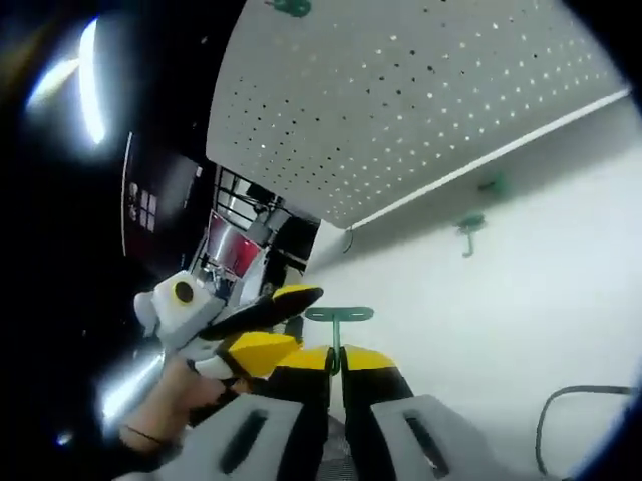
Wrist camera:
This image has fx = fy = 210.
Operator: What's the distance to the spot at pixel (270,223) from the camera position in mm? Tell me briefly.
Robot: Roughly 3008 mm.
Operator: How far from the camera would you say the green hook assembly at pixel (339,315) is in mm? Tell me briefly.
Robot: Somewhere near 140 mm.
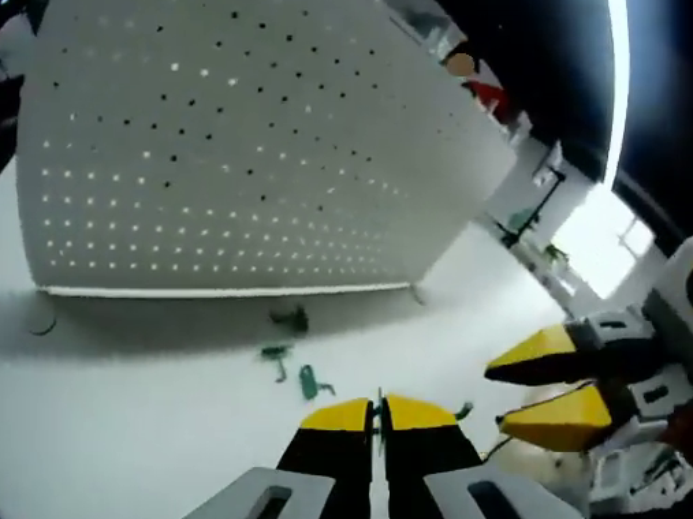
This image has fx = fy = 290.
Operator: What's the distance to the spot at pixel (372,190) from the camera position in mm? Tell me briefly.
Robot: Roughly 365 mm.
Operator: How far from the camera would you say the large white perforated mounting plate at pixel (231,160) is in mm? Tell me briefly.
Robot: Somewhere near 242 mm.
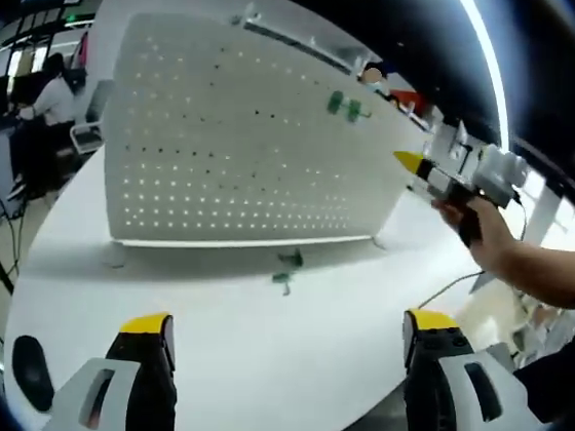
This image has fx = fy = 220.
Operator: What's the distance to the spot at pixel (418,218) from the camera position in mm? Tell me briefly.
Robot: Roughly 1116 mm.
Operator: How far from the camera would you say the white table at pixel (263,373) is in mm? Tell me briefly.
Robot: Somewhere near 226 mm.
